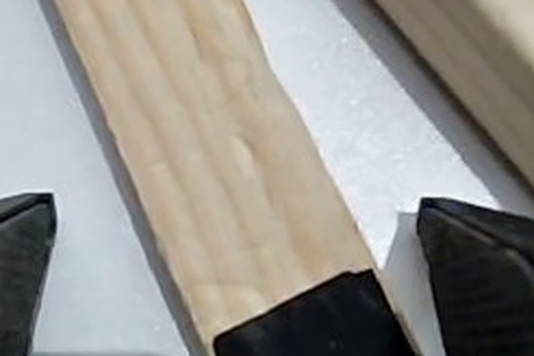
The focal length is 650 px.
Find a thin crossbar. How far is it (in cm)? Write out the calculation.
Position in the image: (163, 57)
Opposite edges: (86, 82), (246, 7)
Size in pixels = sqrt((246 - 86)**2 + (82 - 7)**2) = 177 px
Actual size ~ 2.7 cm
Distance = focal length * actual size / size in pixels = 650 * 2.7 / 177 = 9.9 cm
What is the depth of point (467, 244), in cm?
7.8
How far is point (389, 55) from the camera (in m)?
0.113
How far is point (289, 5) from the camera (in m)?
0.116
